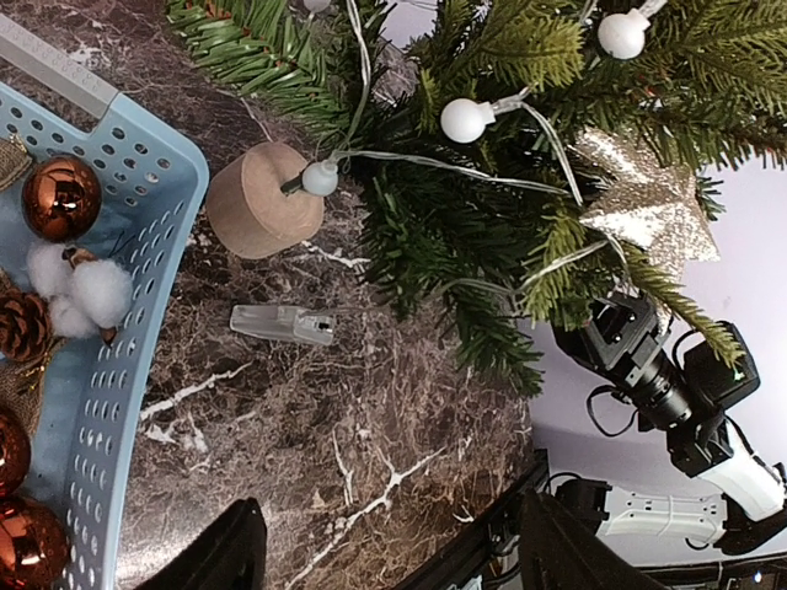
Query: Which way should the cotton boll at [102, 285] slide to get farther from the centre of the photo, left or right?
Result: left
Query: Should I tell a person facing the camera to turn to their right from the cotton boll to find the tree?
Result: no
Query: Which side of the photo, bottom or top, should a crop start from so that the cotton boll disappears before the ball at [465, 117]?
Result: bottom
